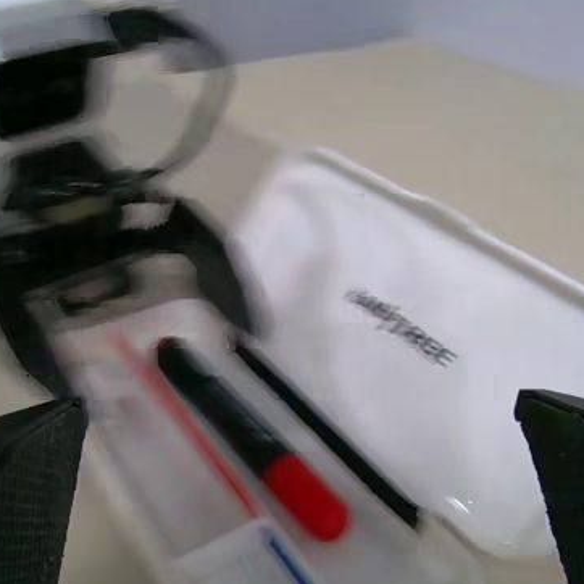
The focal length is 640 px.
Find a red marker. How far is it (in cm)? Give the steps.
Location: (299, 488)
Opposite edges: (236, 451), (267, 422)
Apparent span = sqrt((267 - 236)^2 + (451 - 422)^2) = 42 px
Physical span ≈ 1.7 cm
Depth = focal length * physical span / apparent span = 640 * 1.7 / 42 = 25.9 cm
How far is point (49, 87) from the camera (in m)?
0.205
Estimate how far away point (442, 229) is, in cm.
26.7
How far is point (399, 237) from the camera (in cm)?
27.9
